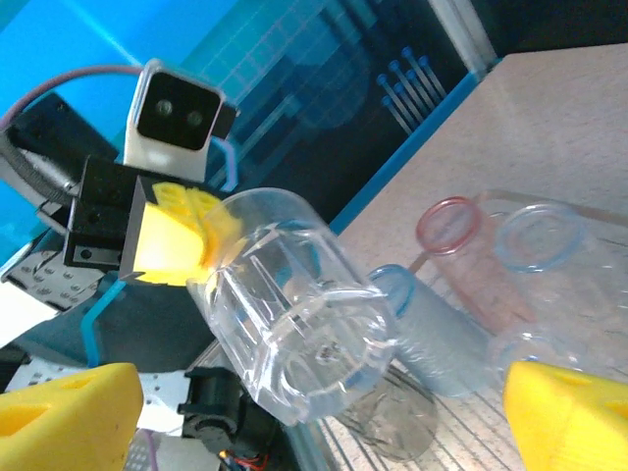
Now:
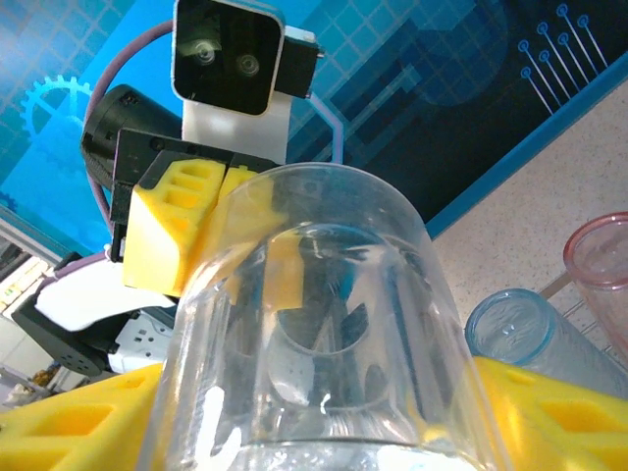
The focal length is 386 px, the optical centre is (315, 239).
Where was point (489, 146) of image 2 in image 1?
[365, 163]
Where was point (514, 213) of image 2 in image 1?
[390, 216]
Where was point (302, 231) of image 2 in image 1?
moved
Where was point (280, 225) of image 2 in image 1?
moved
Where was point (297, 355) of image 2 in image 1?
moved
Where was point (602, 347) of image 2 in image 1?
[458, 309]
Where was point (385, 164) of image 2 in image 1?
[277, 183]
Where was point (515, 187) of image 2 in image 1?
[388, 195]
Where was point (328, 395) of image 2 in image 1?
moved
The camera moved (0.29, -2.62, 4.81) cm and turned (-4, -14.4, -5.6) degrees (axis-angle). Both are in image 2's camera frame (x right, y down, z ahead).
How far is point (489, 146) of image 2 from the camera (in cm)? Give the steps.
Same point in image 1: (365, 163)
Lens distortion: small
Without the rotation = (365, 163) rotated by (4, 14.4, 5.6) degrees = (480, 139)
Shift in x = 480 − 489 = -9 px, too small to triangulate
Depth by eye ≈ 69.9 cm
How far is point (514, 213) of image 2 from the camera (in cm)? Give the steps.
Same point in image 1: (390, 216)
Lens distortion: small
Without the rotation = (390, 216) rotated by (4, 14.4, 5.6) degrees = (503, 199)
Shift in y = 199 − 213 = -14 px
Pixels from centre = 199 − 239 = -40 px
Depth = (focal length × move down − pixels from centre × move ahead) ÷ shift = (386 × (-2.62) − (-40) × 4.81) ÷ (-14) = (-1011.32 − (-192.4)) ÷ (-14) = -818.92 ÷ (-14) = 58.5 cm
